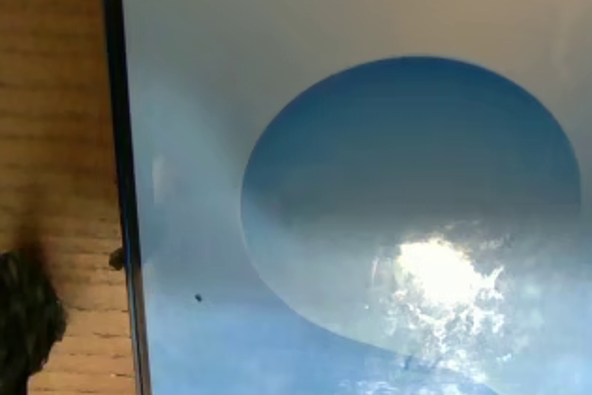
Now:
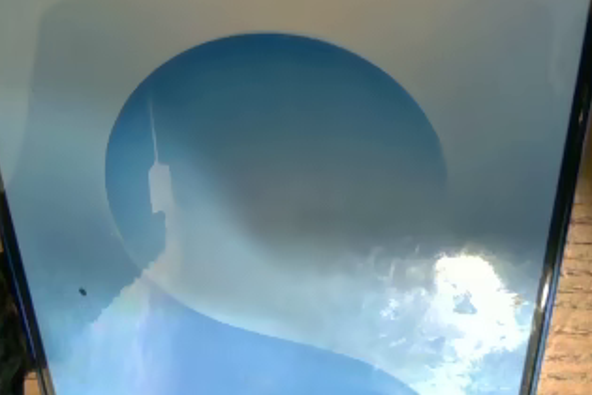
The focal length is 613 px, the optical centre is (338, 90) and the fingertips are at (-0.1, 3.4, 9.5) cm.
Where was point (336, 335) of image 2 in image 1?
[444, 349]
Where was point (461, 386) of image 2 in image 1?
out of view
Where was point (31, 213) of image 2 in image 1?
[160, 213]
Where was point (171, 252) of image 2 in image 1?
[294, 262]
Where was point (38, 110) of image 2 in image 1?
[184, 113]
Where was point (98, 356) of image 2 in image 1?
[201, 359]
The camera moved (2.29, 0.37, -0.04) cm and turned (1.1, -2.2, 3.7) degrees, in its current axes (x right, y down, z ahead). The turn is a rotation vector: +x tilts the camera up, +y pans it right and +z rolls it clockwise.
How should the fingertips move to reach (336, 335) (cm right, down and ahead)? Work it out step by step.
Same point in image 1: (444, 349)
Lens distortion: small
Corrected for the turn = (444, 349) rotated by (-1.1, 2.2, -3.7) degrees = (487, 357)
Parallax in x = 487 − 336 = 151 px
Pixels from centre = 487 − 338 = 149 px
Depth = (focal length × move right − pixels from centre × move ahead) ÷ parallax = (613 × 2.29 − 149 × (-0.04)) ÷ 151 = (1403.77 − (-5.96)) ÷ 151 = 1409.73 ÷ 151 = 9.3 cm
Right of the camera = (x − centre x) × depth ÷ focal length = (336 − 338) × 9.3 ÷ 613 = 0.0 cm
Down from the camera = (y − centre y) × depth ÷ focal length = (335 − 90) × 9.3 ÷ 613 = 3.7 cm
Offset = (right, down, depth) − fingertips = (0.0, 3.7, 9.3) − (-0.1, 3.4, 9.5) = (0.1, 0.3, -0.2) cm
Is that point where the fingertips would close? yes
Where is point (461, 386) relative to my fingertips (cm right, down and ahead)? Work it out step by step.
Same point in image 1: out of view, so can't triangulate
Estimated depth ≈ 9.5 cm
Right of the camera = (x − centre x) × depth ÷ focal length = (461 − 338) × 9.5 ÷ 613 = 1.9 cm
Down from the camera = (y − centre y) × depth ÷ focal length = (386 − 90) × 9.5 ÷ 613 = 4.6 cm
Offset = (right, down, depth) − fingertips = (1.9, 4.6, 9.5) − (-0.1, 3.4, 9.5) = (2.0, 1.2, 0.0) cm
Is that point where the fingertips would close? maybe
